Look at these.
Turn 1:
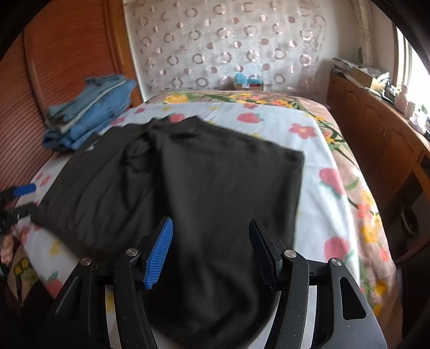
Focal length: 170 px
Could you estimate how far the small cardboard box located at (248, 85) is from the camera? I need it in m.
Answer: roughly 1.571 m
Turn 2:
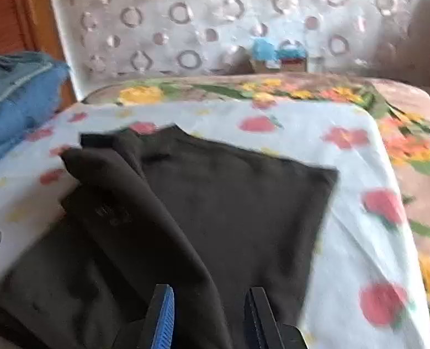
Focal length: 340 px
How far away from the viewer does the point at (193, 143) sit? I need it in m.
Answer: roughly 0.376 m
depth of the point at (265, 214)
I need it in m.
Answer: roughly 0.260 m
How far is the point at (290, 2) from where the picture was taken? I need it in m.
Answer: roughly 1.816 m
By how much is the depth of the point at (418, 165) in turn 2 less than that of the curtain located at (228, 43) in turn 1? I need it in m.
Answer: 0.638 m
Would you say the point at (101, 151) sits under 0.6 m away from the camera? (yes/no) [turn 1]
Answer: yes
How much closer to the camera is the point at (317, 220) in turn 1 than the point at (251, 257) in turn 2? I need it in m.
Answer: 0.083 m
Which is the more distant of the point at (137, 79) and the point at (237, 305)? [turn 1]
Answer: the point at (137, 79)
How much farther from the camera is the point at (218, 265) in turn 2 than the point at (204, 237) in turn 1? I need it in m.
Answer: 0.079 m
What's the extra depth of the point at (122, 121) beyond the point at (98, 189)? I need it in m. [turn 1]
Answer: roughly 0.185 m
